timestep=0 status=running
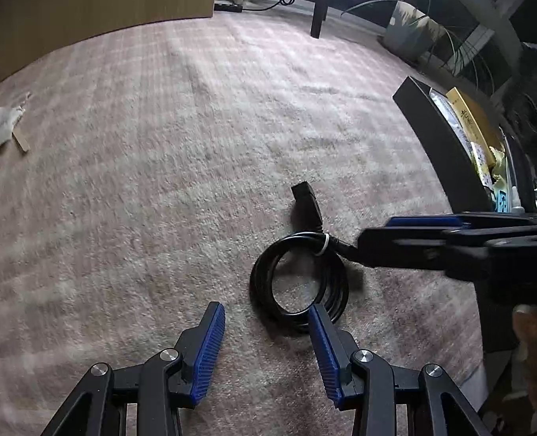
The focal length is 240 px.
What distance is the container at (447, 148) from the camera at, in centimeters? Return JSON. {"result_cm": 21.6}
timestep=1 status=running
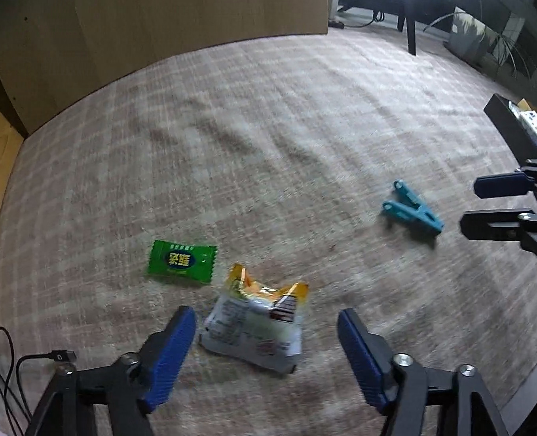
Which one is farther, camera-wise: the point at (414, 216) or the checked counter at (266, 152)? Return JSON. {"result": "checked counter at (266, 152)"}
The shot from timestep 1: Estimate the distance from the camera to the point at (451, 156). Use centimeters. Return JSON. {"result_cm": 20.4}
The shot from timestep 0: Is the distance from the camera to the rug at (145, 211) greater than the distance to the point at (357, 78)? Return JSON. {"result": false}
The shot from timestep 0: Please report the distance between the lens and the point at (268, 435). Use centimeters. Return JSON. {"result_cm": 9.4}
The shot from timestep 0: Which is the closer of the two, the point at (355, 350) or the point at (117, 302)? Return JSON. {"result": "point at (355, 350)"}
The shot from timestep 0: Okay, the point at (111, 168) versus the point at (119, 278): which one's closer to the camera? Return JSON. {"result": "point at (119, 278)"}
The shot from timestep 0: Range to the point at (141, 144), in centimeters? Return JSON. {"result_cm": 15.3}
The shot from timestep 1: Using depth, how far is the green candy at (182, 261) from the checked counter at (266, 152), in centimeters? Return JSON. {"result_cm": 10.8}
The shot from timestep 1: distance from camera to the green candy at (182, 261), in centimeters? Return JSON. {"result_cm": 15.2}
